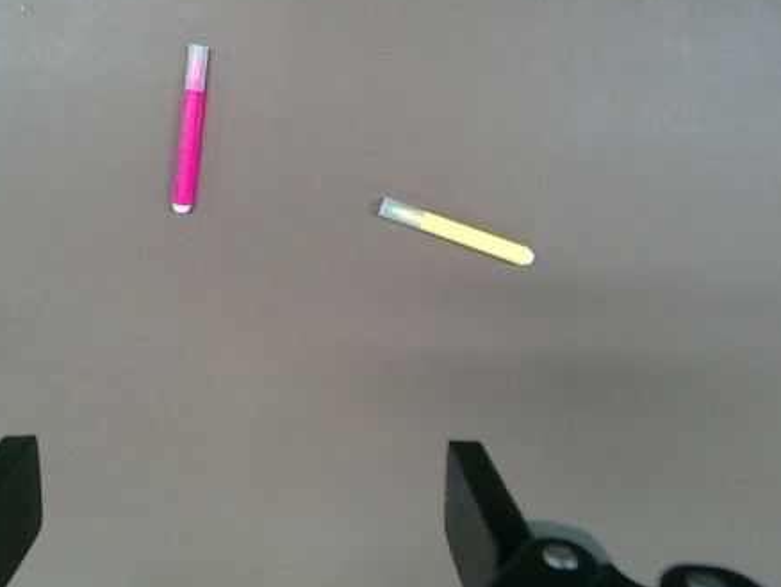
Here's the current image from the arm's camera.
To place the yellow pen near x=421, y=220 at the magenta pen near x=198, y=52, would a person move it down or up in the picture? up
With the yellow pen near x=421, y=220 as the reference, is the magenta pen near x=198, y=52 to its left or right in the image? left
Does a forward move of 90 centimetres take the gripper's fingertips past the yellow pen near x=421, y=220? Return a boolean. true
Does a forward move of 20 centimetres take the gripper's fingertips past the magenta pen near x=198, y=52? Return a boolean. false
